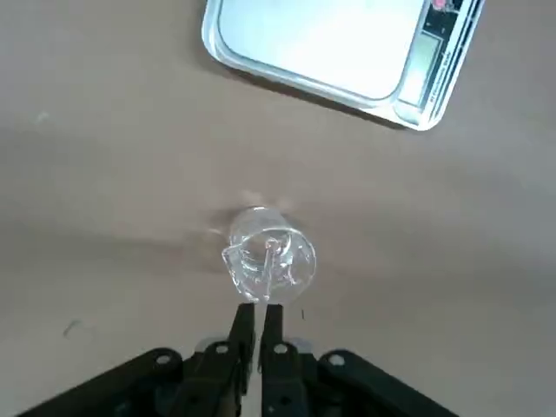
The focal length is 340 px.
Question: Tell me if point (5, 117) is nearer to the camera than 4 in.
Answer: No.

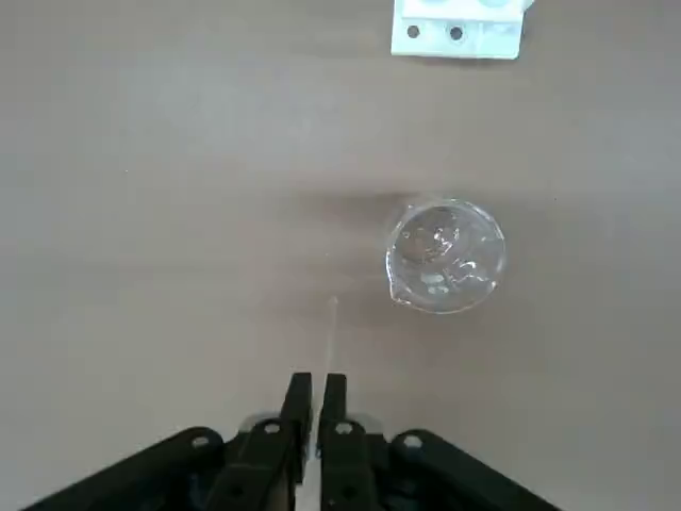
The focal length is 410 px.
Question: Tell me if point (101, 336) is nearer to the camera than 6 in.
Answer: No.

